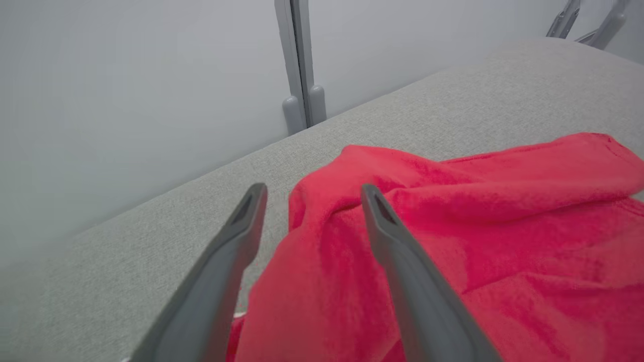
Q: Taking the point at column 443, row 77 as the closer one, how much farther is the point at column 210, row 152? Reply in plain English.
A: Just about 0.175 m.
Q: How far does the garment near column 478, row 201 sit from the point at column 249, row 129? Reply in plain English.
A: Approximately 0.487 m.
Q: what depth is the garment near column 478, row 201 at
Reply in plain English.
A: It's roughly 0.159 m from the lens.
